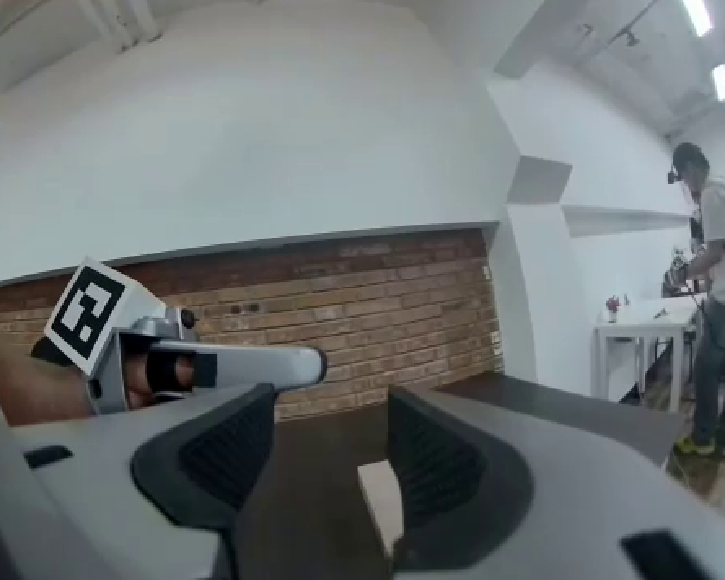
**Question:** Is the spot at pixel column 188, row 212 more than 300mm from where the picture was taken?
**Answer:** yep

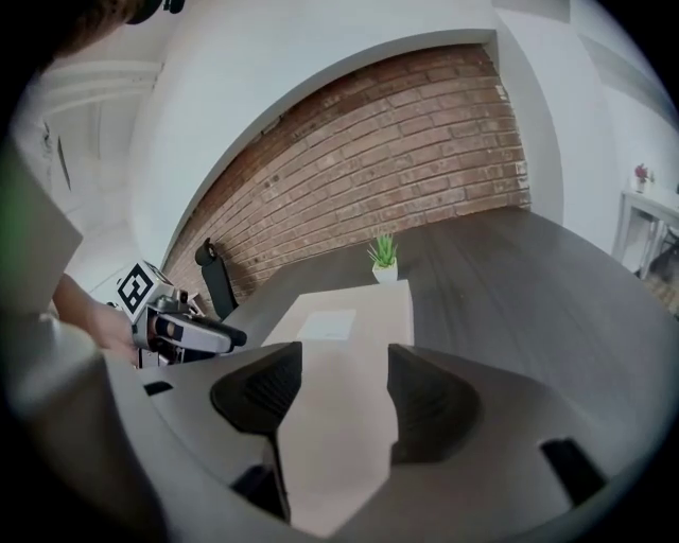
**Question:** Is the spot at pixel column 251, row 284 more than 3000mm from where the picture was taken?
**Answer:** nope

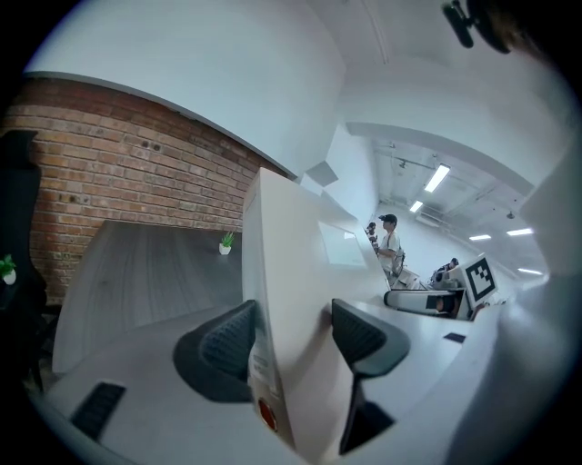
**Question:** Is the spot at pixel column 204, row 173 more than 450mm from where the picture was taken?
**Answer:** yep

